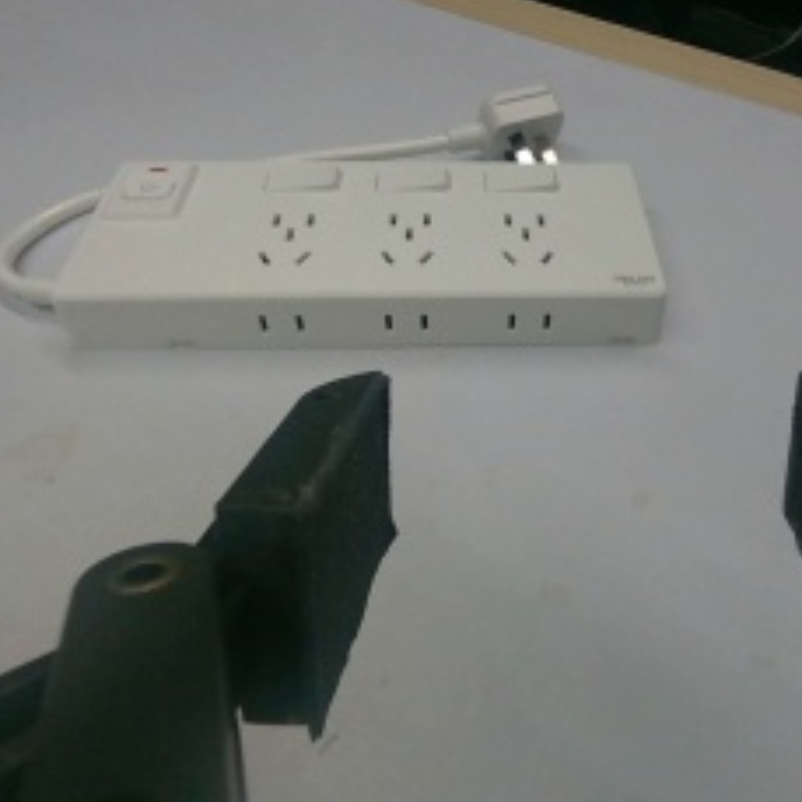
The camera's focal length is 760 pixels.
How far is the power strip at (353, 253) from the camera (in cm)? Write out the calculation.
Real size ≈ 21.0 cm
Edges: (75, 253), (653, 253)
Size in pixels = 653 - 75 = 578 px
Depth = focal length * real size / size in pixels = 760 * 21.0 / 578 = 27.6 cm
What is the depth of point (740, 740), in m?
0.19
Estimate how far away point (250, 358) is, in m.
0.27
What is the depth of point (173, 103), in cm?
39.8
